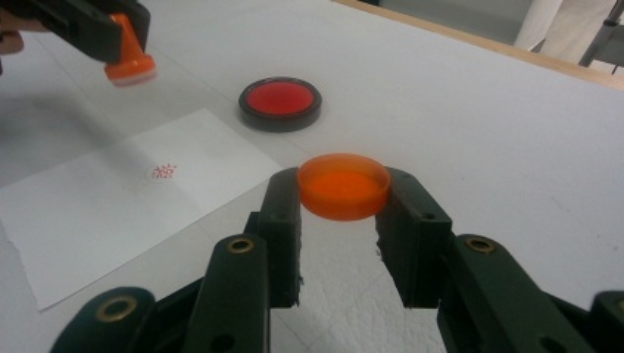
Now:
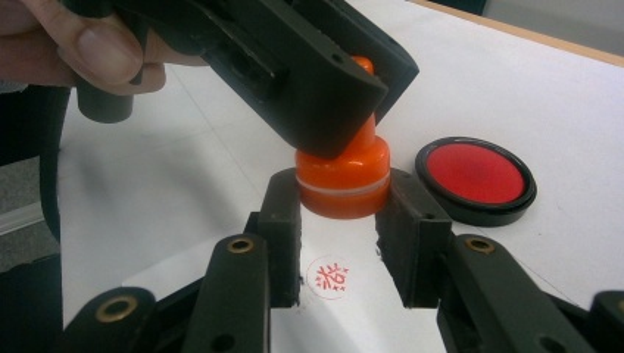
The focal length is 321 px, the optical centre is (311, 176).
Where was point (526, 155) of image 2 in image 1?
[330, 90]
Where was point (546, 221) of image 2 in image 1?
[327, 127]
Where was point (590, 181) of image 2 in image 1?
[367, 102]
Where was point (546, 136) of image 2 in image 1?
[350, 77]
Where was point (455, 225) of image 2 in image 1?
[263, 135]
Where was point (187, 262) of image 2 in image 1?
[50, 177]
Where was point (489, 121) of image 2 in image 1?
[312, 70]
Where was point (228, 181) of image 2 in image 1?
[91, 125]
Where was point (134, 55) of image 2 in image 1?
out of view
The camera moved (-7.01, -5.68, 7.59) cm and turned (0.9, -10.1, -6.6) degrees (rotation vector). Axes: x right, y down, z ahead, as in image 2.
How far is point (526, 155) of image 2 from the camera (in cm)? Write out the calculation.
Match in image 1: (330, 90)
Lens distortion: small
Without the rotation = (330, 90) rotated by (-0.9, 10.1, 6.6) degrees = (398, 99)
Shift in x = 398 - 526 = -128 px
Pixels from centre = 398 - 311 = 87 px
Depth = (focal length · move right - pixels from centre · move ahead) / shift = (321 · (-7.01) - 87 · 7.59) / (-128) = (-2250.21 - 660.33) / (-128) = -2910.54 / (-128) = 22.7 cm
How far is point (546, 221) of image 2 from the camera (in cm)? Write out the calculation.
Match in image 1: (327, 127)
Lens distortion: small
Without the rotation = (327, 127) rotated by (-0.9, 10.1, 6.6) degrees = (390, 136)
Shift in x = 390 - 546 = -156 px
Pixels from centre = 390 - 311 = 79 px
Depth = (focal length · move right - pixels from centre · move ahead) / shift = (321 · (-7.01) - 79 · 7.59) / (-156) = (-2250.21 - 599.61) / (-156) = -2849.82 / (-156) = 18.3 cm
